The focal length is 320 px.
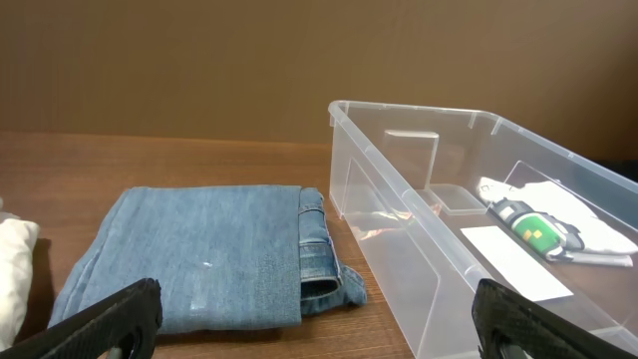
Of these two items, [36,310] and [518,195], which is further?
[518,195]

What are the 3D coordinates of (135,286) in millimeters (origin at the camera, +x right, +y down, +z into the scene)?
(-49, 28, 85)

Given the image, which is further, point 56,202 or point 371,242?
point 56,202

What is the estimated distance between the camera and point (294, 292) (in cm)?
26.5

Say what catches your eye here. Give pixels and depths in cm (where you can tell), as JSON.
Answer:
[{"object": "brown wall", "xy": [299, 60], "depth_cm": 55.5}, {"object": "container", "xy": [469, 239]}]

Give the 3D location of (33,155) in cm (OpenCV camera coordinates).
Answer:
(-42.9, -3.8, 47.9)

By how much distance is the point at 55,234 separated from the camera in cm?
34.3

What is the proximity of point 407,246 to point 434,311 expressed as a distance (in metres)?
0.053

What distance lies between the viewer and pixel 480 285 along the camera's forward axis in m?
0.091

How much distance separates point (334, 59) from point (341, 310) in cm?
42.2

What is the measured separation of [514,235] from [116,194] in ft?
1.765

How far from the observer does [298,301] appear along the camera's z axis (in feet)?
0.861

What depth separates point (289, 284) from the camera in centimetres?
26.9

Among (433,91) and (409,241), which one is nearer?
(409,241)

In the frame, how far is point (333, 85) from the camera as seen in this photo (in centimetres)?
58.8

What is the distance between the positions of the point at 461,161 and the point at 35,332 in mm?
554

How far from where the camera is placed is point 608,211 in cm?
34.2

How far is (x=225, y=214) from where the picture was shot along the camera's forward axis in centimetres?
33.7
